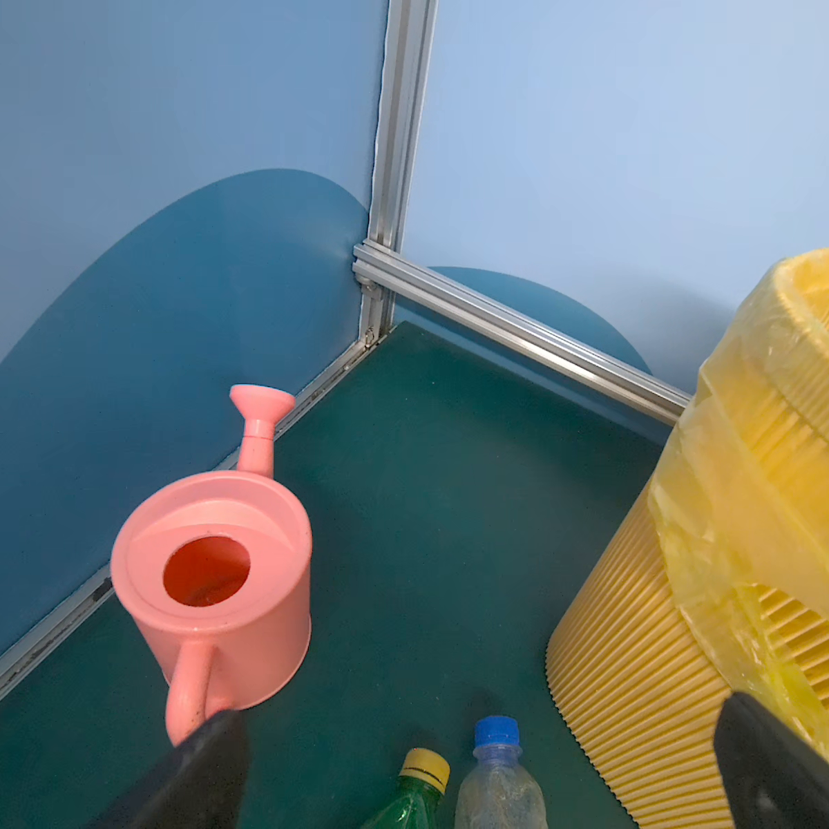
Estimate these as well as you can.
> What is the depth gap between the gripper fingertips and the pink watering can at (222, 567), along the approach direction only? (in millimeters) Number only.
145
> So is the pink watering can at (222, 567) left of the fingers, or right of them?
left
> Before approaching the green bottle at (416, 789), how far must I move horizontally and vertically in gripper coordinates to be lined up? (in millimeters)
left by 31, down by 205
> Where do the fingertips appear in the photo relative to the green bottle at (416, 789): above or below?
Above.
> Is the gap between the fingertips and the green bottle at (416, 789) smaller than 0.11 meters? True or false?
False.
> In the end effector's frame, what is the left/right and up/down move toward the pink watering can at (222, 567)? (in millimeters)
left by 138, down by 82
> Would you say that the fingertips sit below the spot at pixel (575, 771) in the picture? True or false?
False.
